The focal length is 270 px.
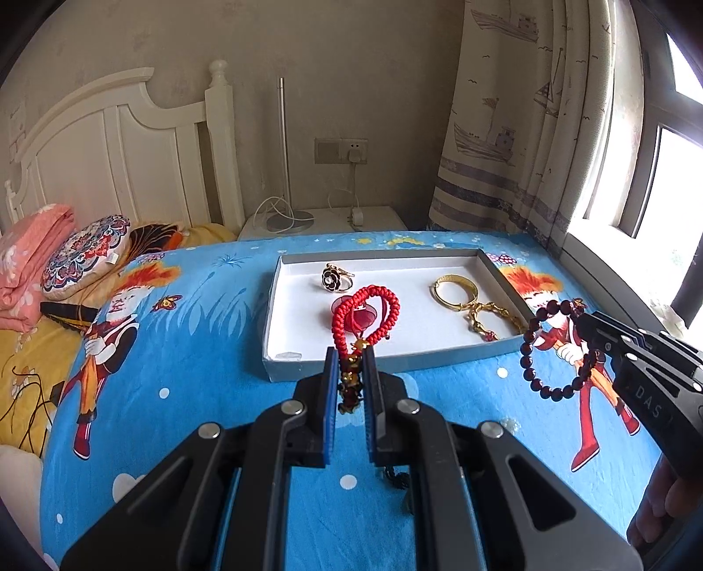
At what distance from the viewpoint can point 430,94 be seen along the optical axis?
70.5 cm

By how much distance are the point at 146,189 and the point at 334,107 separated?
710 millimetres

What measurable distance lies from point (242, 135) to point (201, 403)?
2.698ft

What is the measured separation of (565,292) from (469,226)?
13.79 inches

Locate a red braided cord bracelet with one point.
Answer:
(367,314)

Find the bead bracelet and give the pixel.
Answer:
[556,352]

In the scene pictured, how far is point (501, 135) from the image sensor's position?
514 mm

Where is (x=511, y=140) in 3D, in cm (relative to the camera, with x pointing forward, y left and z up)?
(51.7, -40.5, 37.3)

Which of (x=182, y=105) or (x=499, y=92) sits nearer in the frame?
(x=499, y=92)

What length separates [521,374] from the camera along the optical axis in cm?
23.3

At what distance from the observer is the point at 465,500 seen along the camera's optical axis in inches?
1.50

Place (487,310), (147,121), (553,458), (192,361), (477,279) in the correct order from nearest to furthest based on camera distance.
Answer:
(553,458) < (192,361) < (487,310) < (477,279) < (147,121)

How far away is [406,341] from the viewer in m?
0.271

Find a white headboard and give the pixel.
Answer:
[114, 167]

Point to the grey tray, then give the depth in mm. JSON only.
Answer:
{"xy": [396, 358], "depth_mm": 224}

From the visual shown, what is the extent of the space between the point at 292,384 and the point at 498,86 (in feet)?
2.424

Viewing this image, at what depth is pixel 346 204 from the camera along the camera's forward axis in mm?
922

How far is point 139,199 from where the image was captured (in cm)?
72.9

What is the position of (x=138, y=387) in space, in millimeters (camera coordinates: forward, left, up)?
(205, 222, -103)

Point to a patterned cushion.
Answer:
(84, 255)

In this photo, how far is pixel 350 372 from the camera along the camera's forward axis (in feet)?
0.364

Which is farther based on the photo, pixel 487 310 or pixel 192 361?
pixel 487 310
